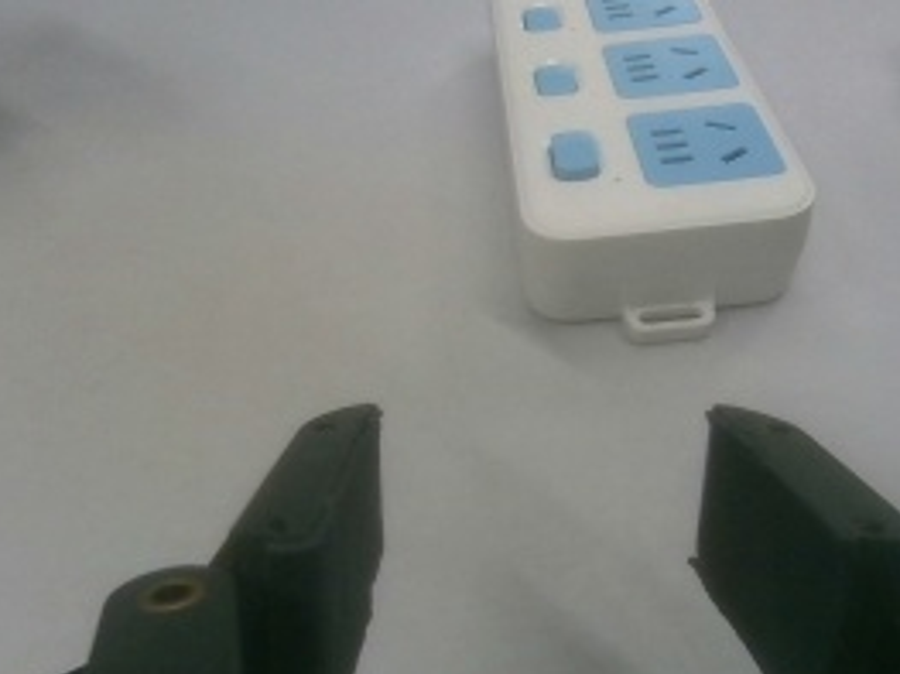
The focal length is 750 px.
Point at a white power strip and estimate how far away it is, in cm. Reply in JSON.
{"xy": [662, 183], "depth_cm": 18.2}
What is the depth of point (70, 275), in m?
0.227
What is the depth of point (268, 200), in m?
0.244
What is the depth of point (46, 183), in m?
0.263
